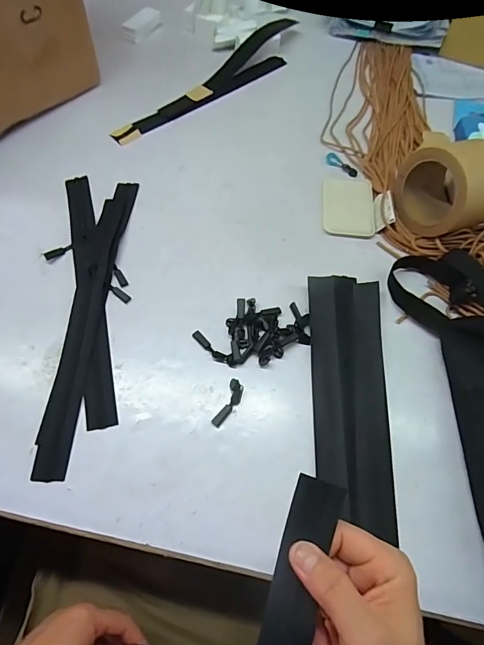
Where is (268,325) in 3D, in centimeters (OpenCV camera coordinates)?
(3.0, 0.3, 44.0)

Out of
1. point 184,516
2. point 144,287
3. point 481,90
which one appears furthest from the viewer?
point 481,90

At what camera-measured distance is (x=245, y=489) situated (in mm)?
371

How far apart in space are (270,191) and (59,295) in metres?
0.309

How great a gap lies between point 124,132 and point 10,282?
28.9cm

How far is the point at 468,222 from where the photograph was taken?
0.497m

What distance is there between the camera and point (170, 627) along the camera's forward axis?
0.418 metres

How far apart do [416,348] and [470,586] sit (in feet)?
0.737

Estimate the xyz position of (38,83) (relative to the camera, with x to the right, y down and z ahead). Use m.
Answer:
(-0.290, -0.340, 0.553)

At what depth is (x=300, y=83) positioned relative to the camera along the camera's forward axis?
0.668 meters

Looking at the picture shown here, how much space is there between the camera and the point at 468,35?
2.205 feet

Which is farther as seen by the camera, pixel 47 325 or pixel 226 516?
pixel 47 325

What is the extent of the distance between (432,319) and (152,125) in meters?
0.489

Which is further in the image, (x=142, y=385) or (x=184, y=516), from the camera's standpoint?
(x=142, y=385)

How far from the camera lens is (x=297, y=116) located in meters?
0.623

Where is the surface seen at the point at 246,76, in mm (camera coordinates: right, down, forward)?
(7, -419, 660)

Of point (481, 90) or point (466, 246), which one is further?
point (481, 90)

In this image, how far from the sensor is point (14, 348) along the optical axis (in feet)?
1.360

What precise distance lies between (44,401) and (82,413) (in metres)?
0.042

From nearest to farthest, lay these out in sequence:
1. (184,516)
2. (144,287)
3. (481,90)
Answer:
(184,516) < (144,287) < (481,90)

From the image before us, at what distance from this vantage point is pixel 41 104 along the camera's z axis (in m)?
0.575

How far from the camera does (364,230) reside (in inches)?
20.12

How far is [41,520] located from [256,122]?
59.2 cm
